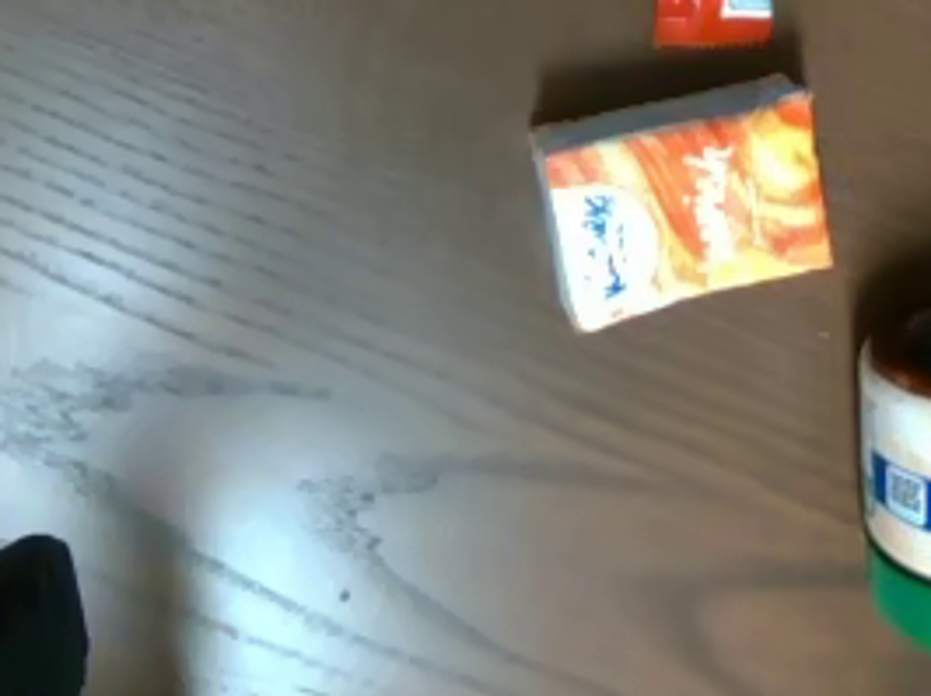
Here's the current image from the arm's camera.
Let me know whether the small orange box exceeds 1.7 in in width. yes
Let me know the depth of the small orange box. 12 in
